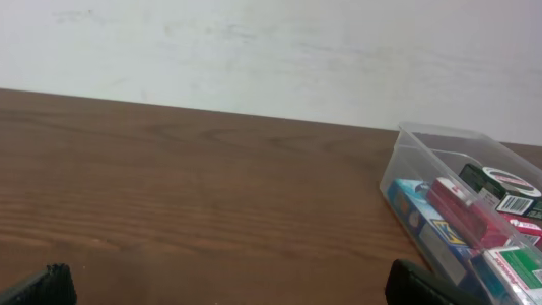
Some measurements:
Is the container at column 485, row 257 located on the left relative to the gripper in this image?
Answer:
no
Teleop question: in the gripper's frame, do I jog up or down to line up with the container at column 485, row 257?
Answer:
down
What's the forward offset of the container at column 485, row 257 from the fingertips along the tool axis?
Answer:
148 millimetres
